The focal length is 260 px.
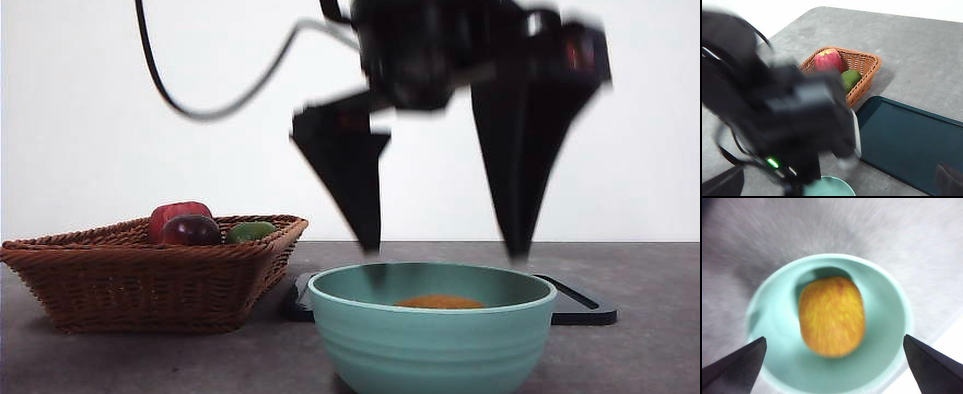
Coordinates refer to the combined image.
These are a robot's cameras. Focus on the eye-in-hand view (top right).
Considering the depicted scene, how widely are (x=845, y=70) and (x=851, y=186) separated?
0.31m

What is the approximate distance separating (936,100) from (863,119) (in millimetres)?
162

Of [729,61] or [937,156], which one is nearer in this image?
[729,61]

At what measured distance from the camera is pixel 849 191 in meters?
0.40

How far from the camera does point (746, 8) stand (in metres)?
1.29

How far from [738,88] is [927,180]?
1.124ft

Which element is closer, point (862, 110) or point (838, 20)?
point (862, 110)

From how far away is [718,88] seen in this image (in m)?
0.22

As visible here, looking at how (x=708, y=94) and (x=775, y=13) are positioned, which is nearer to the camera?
(x=708, y=94)

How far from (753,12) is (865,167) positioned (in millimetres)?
1072

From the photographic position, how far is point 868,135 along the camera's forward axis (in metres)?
0.52

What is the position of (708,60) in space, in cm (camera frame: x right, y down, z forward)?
(-9.6, -2.9, 20.8)

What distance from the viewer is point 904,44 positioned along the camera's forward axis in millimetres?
736

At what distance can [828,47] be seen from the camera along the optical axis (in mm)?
673

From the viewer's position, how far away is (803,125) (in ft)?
0.75

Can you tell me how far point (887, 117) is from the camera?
547 millimetres

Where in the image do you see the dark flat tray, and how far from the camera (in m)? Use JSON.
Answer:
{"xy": [922, 144], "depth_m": 0.478}

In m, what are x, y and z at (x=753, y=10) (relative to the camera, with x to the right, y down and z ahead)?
(-0.373, -0.416, 1.277)
